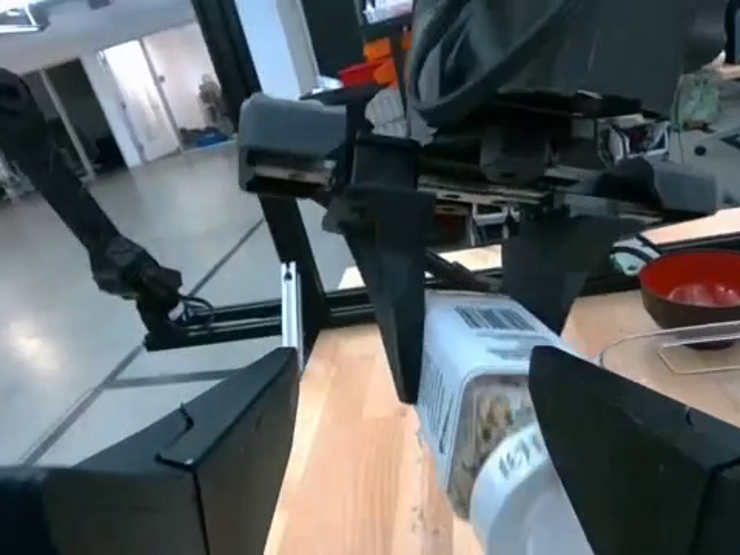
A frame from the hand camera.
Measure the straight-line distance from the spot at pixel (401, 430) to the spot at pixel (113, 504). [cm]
46.1 centimetres
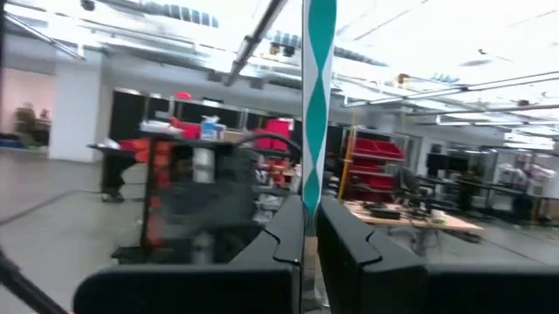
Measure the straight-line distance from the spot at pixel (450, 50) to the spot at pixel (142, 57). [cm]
489.8 centimetres
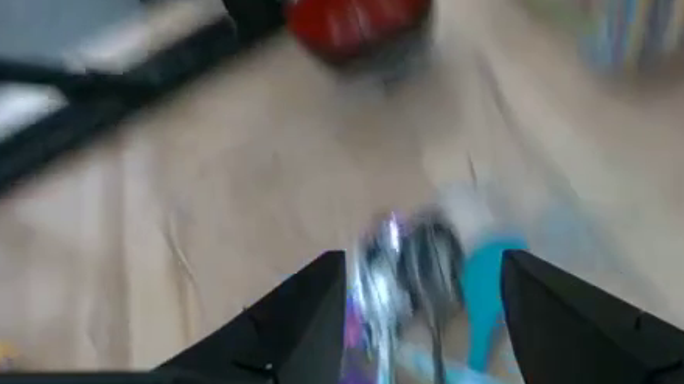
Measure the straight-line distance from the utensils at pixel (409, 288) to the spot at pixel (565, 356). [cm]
19.8 centimetres
